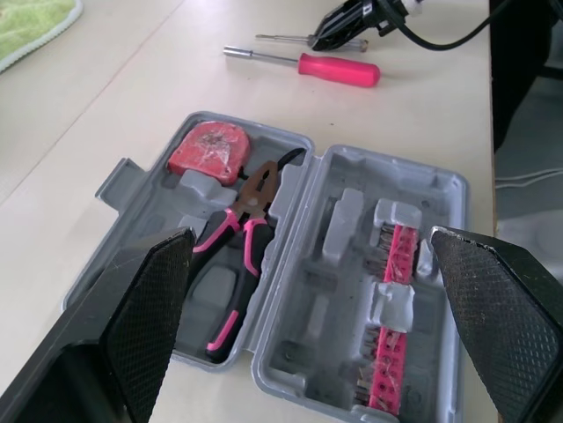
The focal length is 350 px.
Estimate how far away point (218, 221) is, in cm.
25.8
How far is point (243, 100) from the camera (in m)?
0.361
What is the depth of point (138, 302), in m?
0.065
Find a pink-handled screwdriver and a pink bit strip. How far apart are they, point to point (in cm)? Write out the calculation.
Pink-handled screwdriver: pixel (350, 72), depth ≈ 36.5 cm
Pink bit strip: pixel (391, 344), depth ≈ 21.1 cm
Offset across the image ≈ 22.8 cm
Depth offset = 36.5 − 21.1 = 15.4 cm
Distance = √(offset across the image² + depth offset²) = √(22.8² + 15.4²) = 27.5 cm
